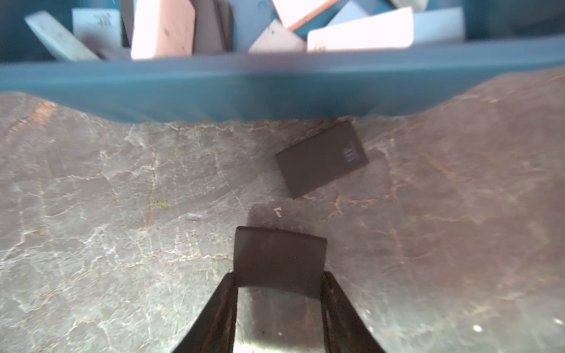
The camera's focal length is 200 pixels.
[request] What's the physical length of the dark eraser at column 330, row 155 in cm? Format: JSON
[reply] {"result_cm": 4.4}
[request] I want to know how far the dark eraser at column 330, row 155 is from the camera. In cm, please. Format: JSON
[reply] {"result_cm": 10.3}
